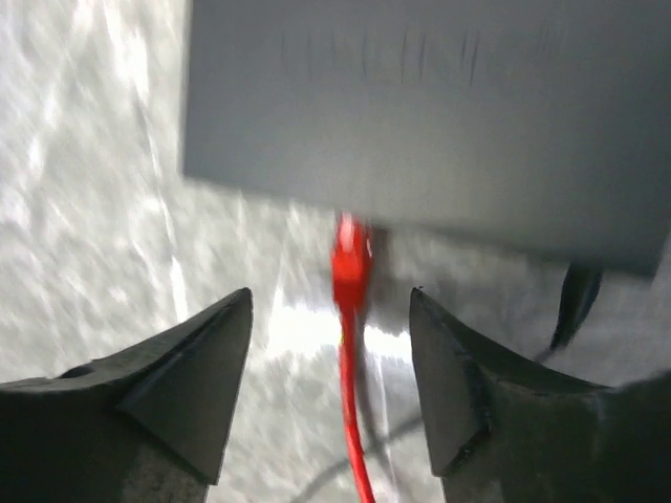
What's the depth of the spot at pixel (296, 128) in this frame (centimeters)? 13.4 centimeters
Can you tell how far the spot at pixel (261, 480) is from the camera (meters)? 0.204 meters
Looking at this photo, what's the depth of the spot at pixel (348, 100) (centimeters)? 12.4 centimeters
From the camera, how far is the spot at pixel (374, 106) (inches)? 4.8 inches
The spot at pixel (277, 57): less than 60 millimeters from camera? no
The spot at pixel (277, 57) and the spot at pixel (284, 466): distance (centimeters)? 17.7 centimeters
